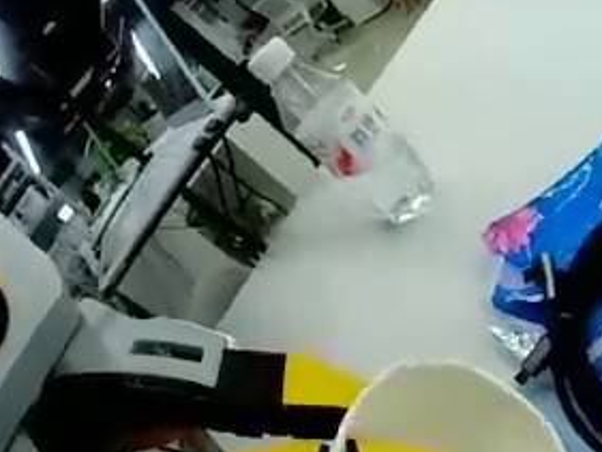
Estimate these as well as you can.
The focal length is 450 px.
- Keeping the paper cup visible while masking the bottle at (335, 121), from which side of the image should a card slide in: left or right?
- left
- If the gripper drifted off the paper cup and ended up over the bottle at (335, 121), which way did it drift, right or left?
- left
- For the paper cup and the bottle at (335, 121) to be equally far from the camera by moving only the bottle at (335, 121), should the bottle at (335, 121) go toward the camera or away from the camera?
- toward the camera
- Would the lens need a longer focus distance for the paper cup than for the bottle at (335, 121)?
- no
